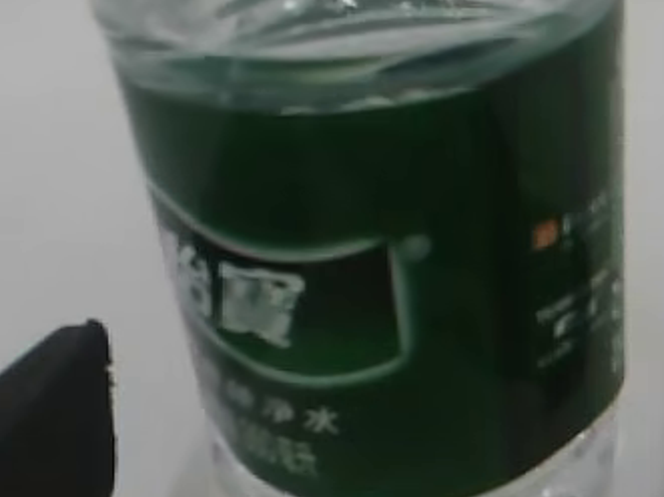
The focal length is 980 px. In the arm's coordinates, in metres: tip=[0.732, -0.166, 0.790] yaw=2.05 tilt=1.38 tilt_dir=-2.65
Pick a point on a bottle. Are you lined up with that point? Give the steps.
Bottle: at (370, 247)
Where the gripper would land, going straight down: (391, 354)
Offset right in the picture ≈ -0.001 m
Offset up in the picture ≈ -0.008 m, ignoring height (the point only appears above the landing spot because of the viewpoint)
Picture right, in the arm's axes = (cos(yaw), sin(yaw)) = (cos(2.05), sin(2.05)) = (-0.461, 0.887)
Picture up, in the arm's axes = (-sin(yaw), cos(yaw)) = (-0.887, -0.461)
Move = offset right · picture right + offset up · picture up = -0.001 · (-0.461, 0.887) + (-0.008) · (-0.887, -0.461) = (0.008, 0.003) m
Target = tip + move = (0.732, -0.166) + (0.008, 0.003) = (0.740, -0.163) m
Distance to move = √(0.008² + 0.003²) = 0.009 m
Lined up (within 0.02 m)? 0.009 < 0.02, so yes
